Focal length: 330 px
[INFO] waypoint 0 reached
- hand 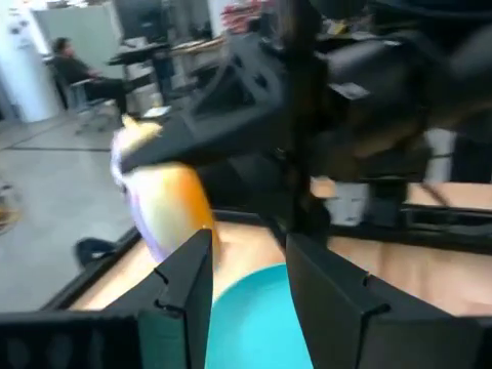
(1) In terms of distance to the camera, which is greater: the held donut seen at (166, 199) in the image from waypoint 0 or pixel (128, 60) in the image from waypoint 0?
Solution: pixel (128, 60) in the image from waypoint 0
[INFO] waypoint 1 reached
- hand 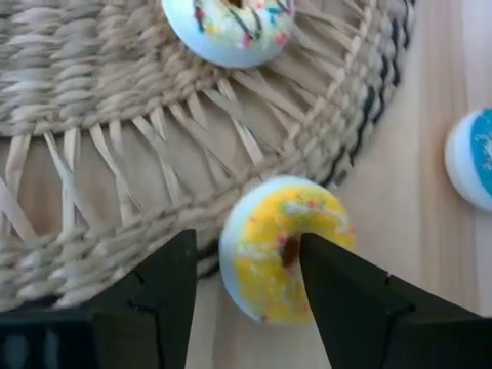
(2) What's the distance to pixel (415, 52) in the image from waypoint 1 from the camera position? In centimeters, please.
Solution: 16.7 cm
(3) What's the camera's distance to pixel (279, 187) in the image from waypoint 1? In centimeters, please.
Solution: 10.8 cm
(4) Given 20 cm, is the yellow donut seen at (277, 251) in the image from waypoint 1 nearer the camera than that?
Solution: yes
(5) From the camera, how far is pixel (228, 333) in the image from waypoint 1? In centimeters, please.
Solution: 11.5 cm
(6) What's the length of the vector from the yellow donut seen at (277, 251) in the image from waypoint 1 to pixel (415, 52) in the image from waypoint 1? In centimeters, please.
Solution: 12.9 cm
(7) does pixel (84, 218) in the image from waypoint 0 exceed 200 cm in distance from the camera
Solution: yes
